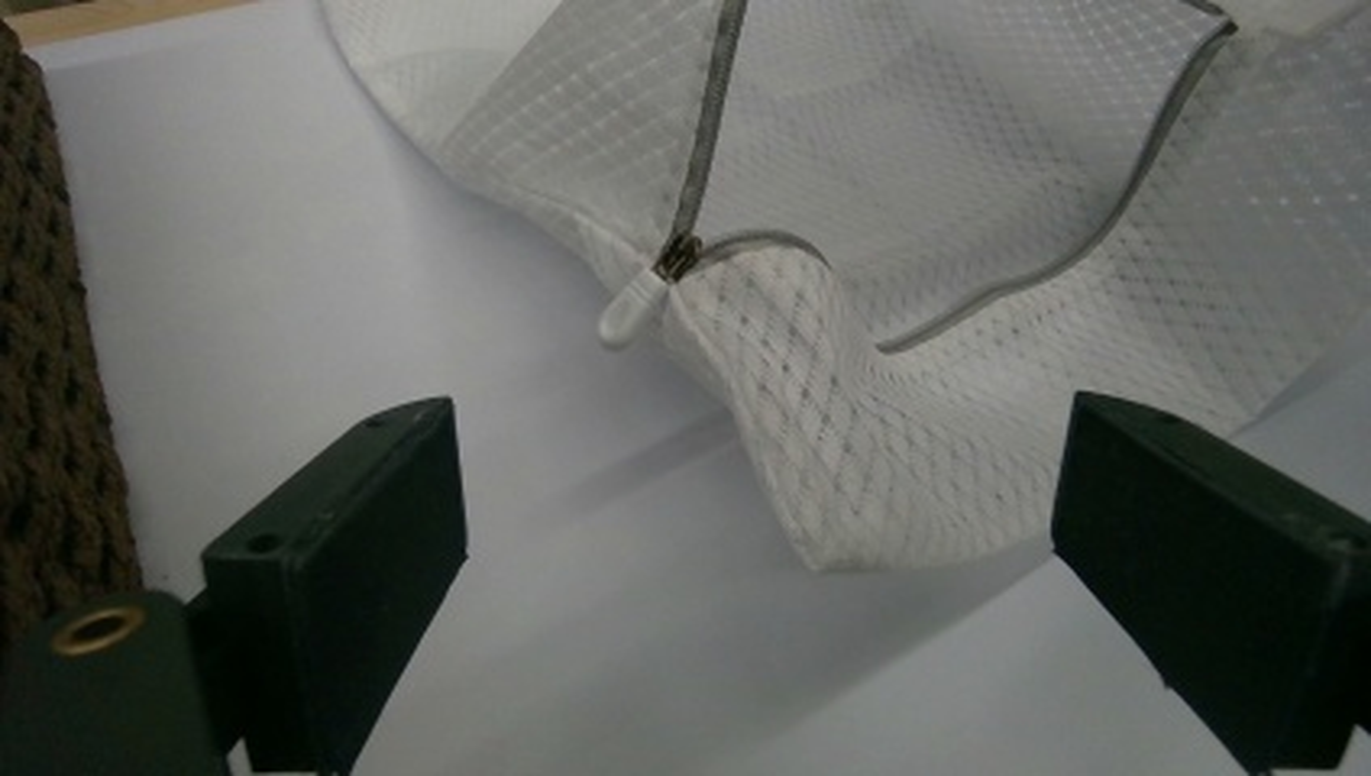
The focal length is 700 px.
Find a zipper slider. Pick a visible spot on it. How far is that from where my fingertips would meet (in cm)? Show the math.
Where the fingertips would meet: pixel (745, 434), depth ~ 11.4 cm
Zipper slider: pixel (641, 299), depth ~ 15.2 cm
Forward = object depth - fingertip depth = 15.2 - 11.4 = 3.8 cm
Right of the fingertips ~ -1.9 cm
Down from the fingertips ~ -2.7 cm
Straight-line distance = sqrt(forward**2 + right**2 + down**2) = sqrt(3.8**2 + (-1.9)**2 + (-2.7)**2) = 5.0 cm
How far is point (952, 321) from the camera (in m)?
0.218
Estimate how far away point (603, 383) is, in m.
0.202
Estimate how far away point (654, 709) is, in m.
0.150
